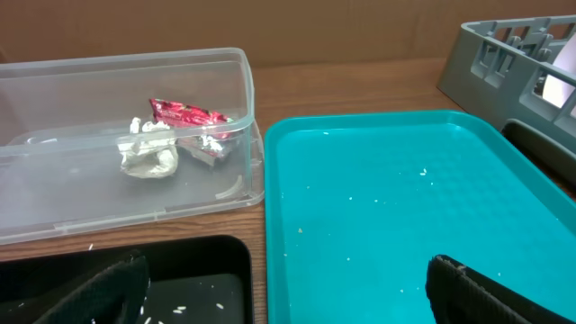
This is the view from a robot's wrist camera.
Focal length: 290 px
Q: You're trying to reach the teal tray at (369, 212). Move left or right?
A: To center on the teal tray, the arm must translate right.
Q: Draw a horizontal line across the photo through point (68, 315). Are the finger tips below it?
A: No.
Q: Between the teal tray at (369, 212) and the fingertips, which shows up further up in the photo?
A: The teal tray at (369, 212) is further up in the photo.
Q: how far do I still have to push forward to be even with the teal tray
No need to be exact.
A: Only counting the approach direction, the teal tray is forward of the fingertip plane by 0.17 meters.
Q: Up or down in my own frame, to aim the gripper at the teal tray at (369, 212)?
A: In the gripper frame, pointing straight at the teal tray at (369, 212) requires the gripper to move down.
